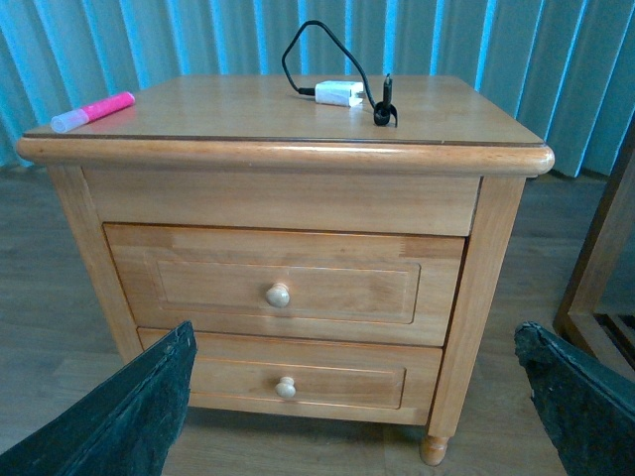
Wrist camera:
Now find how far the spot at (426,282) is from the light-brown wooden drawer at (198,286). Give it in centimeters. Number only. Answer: 25.0
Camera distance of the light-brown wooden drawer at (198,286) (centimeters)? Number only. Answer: 44.6
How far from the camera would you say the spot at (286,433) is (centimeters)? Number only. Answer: 64.9
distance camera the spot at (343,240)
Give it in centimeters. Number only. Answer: 39.3
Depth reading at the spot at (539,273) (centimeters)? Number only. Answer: 99.7
